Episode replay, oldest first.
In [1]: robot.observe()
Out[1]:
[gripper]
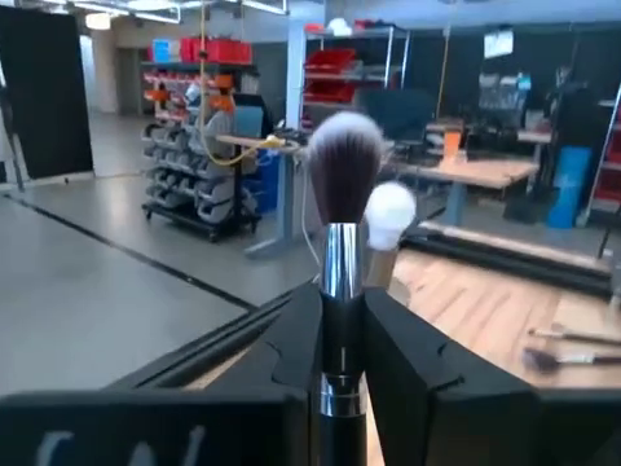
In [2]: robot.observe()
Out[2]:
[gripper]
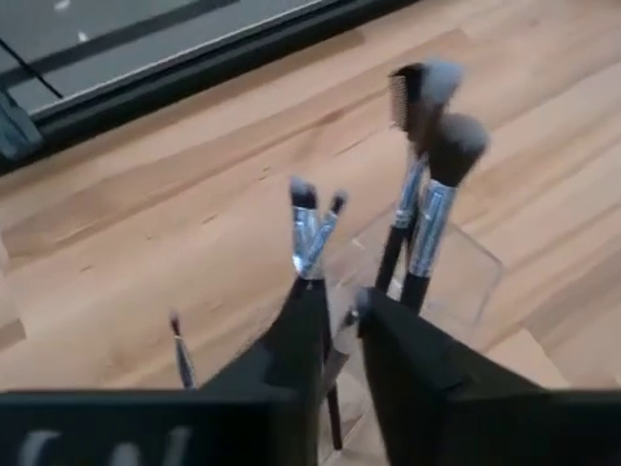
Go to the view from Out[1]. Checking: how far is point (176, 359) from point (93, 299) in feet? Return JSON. {"value_ft": 6.9}
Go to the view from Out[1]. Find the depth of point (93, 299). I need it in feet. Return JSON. {"value_ft": 7.2}
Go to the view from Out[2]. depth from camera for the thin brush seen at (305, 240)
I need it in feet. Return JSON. {"value_ft": 0.5}
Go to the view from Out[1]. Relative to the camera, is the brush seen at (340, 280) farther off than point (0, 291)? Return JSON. {"value": false}
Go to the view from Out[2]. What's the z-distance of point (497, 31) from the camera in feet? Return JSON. {"value_ft": 1.1}
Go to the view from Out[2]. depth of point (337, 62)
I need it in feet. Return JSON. {"value_ft": 1.1}
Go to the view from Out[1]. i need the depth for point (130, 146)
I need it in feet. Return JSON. {"value_ft": 15.9}
